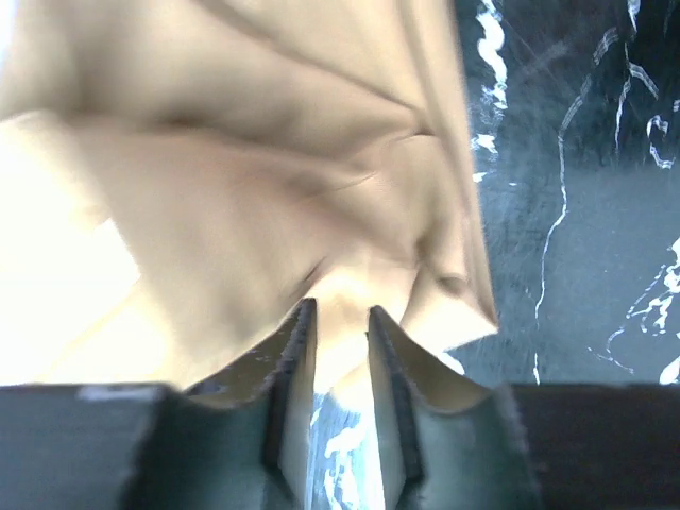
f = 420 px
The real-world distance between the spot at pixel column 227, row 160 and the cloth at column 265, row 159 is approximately 1.5 cm.
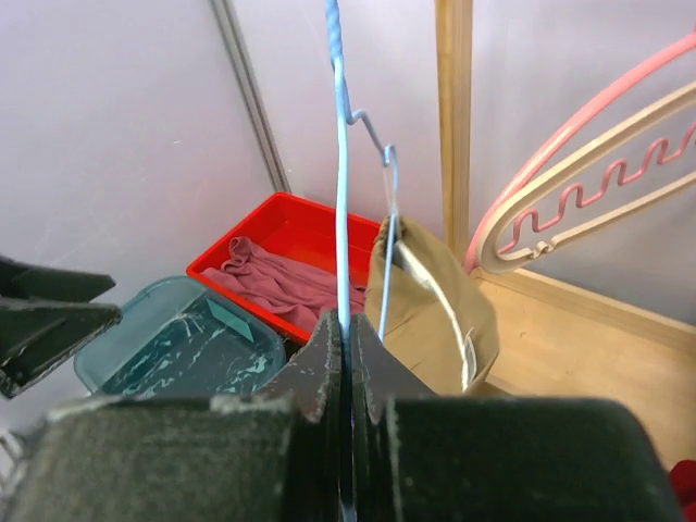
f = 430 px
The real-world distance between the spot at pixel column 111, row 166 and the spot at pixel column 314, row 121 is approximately 38.5 cm.
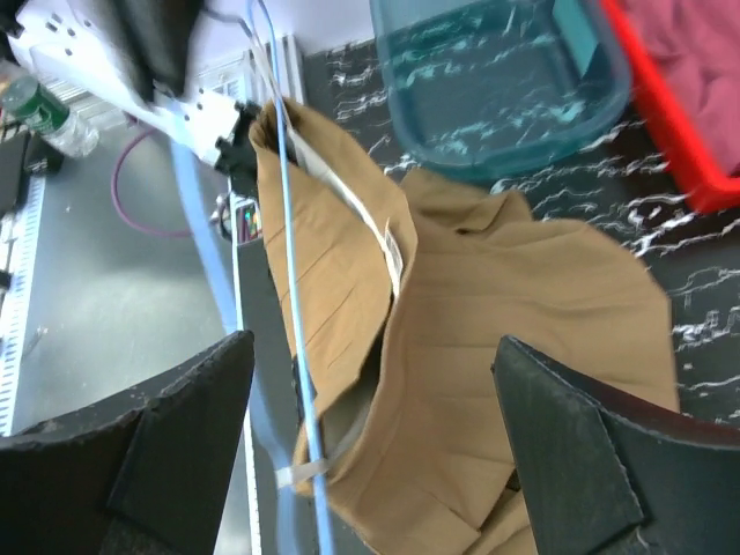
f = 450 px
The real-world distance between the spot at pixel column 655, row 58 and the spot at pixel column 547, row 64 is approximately 12.7 cm.
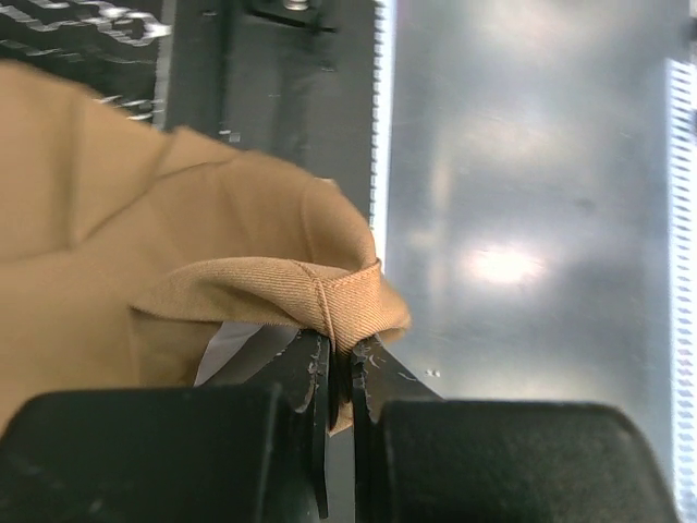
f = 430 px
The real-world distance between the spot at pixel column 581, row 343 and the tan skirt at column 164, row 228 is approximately 37.8 cm.
